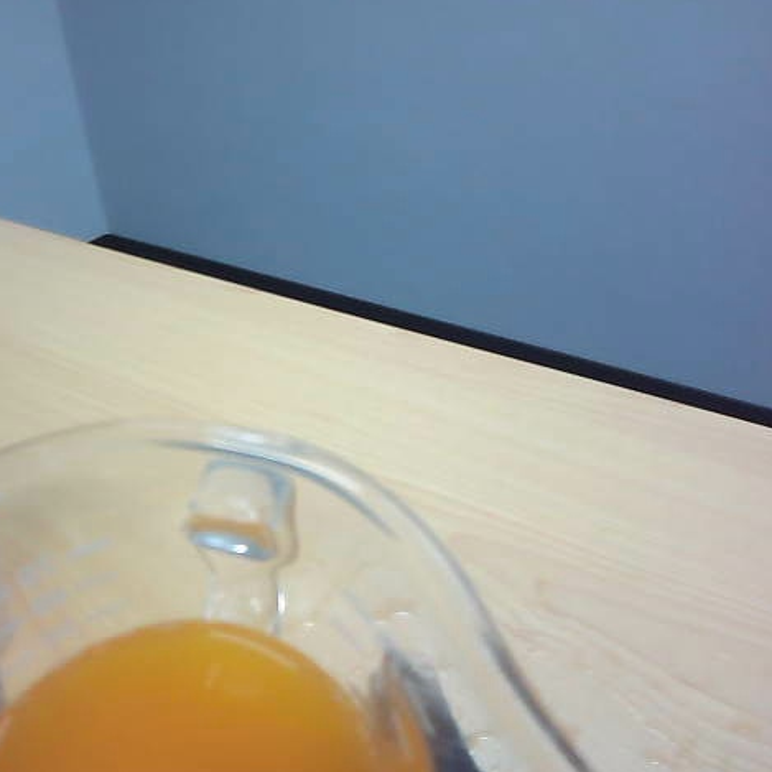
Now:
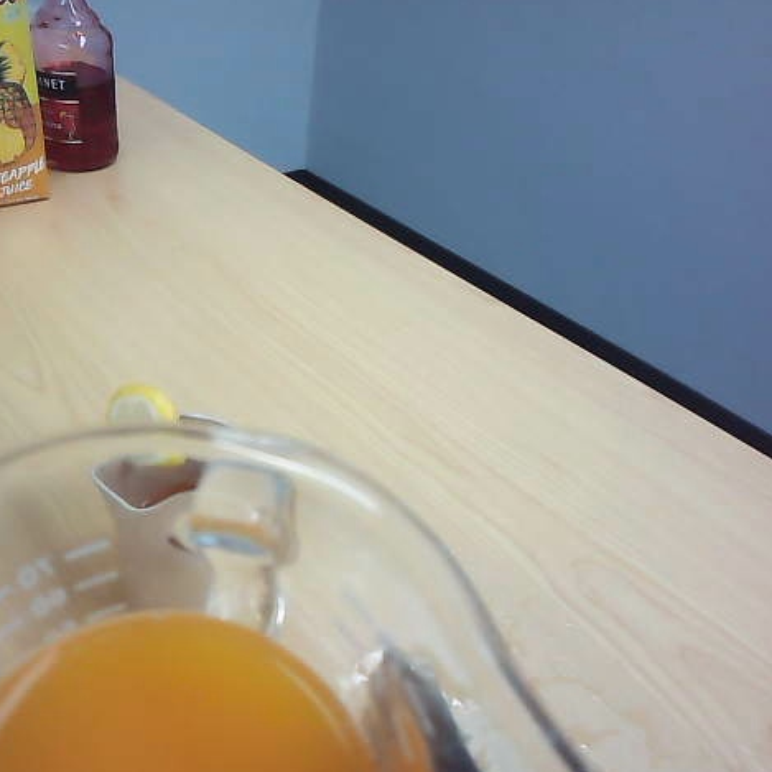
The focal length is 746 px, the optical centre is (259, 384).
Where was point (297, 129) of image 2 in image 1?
[87, 197]
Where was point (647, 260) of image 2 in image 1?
[426, 235]
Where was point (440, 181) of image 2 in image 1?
[232, 213]
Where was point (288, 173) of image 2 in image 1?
[89, 239]
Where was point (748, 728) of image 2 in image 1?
[514, 586]
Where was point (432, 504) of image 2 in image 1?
[212, 483]
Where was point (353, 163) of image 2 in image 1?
[149, 217]
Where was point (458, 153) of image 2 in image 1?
[239, 183]
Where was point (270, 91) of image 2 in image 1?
[49, 168]
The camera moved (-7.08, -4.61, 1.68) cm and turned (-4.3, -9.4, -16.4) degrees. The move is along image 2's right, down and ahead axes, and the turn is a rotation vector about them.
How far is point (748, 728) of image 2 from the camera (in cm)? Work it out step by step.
In image 1: (514, 586)
Lens distortion: small
Without the rotation = (514, 586) rotated by (4.3, 9.4, 16.4) degrees = (586, 623)
Shift in x = 586 - 748 = -162 px
Pixels from centre = 586 - 259 = 327 px
Depth = (focal length * move right - pixels from centre * move ahead) / shift = (746 * (-7.08) - 327 * 1.68) / (-162) = (-5281.68 - 549.36) / (-162) = -5831.04 / (-162) = 36.0 cm
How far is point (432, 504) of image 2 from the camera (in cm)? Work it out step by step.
In image 1: (212, 483)
Lens distortion: small
Without the rotation = (212, 483) rotated by (4.3, 9.4, 16.4) degrees = (315, 427)
Shift in x = 315 - 432 = -117 px
Pixels from centre = 315 - 259 = 56 px
Depth = (focal length * move right - pixels from centre * move ahead) / shift = (746 * (-7.08) - 56 * 1.68) / (-117) = (-5281.68 - 94.08) / (-117) = -5375.76 / (-117) = 45.9 cm
